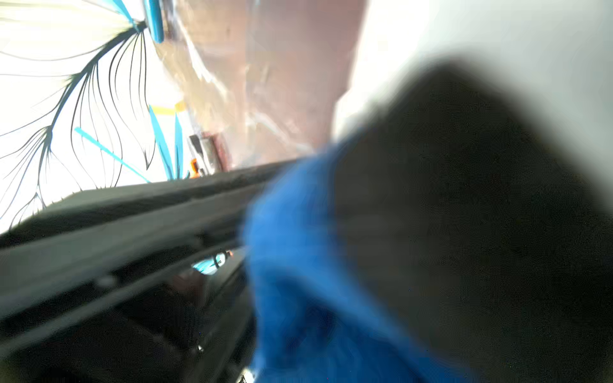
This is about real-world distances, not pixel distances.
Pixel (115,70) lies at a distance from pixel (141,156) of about 5 inches.
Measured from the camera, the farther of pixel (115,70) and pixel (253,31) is pixel (115,70).
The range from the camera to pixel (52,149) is 13 inches.
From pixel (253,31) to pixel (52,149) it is 17 inches.
